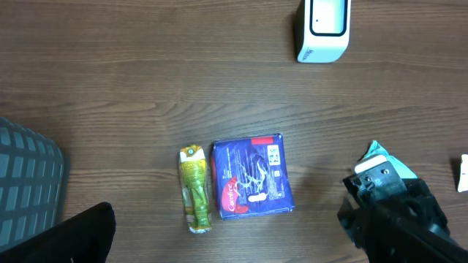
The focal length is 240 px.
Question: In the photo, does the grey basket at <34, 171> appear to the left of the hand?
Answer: yes

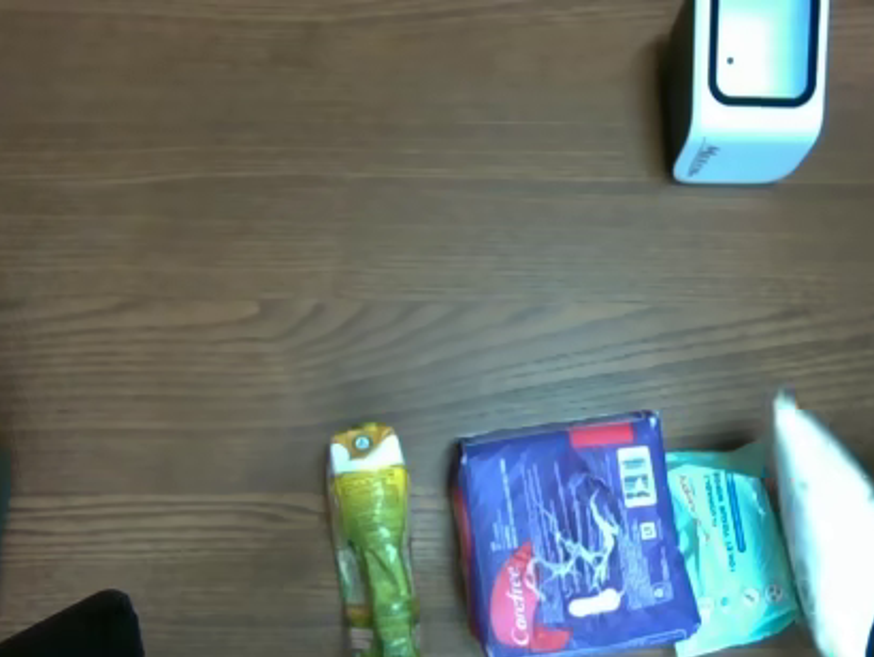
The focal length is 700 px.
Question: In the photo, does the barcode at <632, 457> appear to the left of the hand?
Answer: no

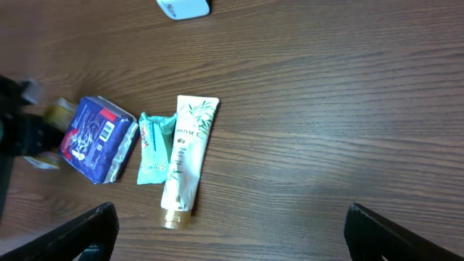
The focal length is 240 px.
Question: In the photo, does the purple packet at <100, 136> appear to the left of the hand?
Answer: yes

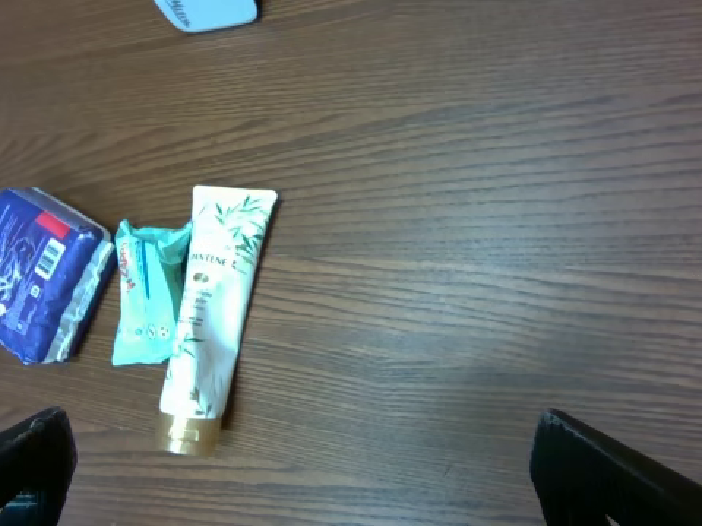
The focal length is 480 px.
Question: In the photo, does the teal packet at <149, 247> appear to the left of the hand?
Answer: yes

